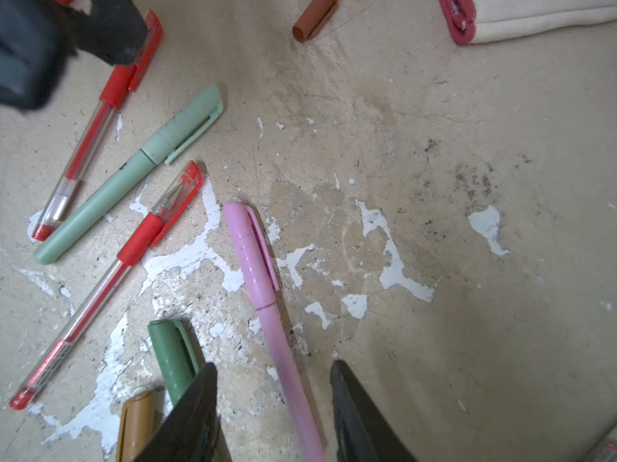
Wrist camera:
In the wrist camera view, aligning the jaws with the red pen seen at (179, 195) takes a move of 5.5 centimetres left and 3.8 centimetres up.
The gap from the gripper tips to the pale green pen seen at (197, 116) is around 13.7 centimetres.
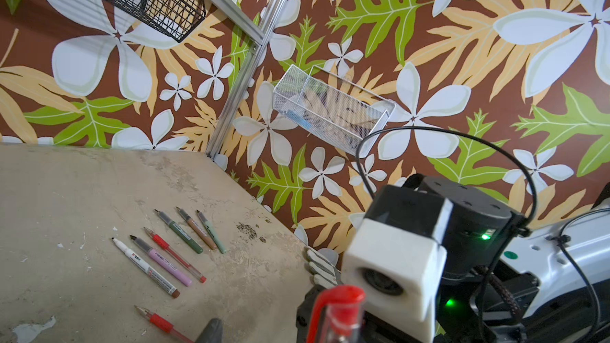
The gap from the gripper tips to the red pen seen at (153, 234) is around 36.6 centimetres.
